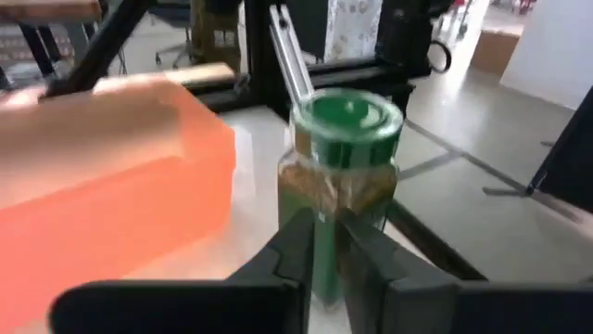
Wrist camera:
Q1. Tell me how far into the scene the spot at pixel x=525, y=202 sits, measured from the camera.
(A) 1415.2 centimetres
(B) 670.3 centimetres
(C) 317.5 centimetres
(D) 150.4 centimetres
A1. (D)

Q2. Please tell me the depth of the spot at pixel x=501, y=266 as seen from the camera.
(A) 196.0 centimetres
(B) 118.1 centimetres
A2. (B)

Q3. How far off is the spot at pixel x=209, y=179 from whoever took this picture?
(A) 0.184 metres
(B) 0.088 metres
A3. (A)

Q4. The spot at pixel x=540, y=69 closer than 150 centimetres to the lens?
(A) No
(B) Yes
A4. (A)

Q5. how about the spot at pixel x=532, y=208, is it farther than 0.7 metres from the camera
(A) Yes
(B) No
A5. (A)

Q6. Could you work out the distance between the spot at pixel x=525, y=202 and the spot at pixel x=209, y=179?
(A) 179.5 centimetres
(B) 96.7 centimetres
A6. (A)

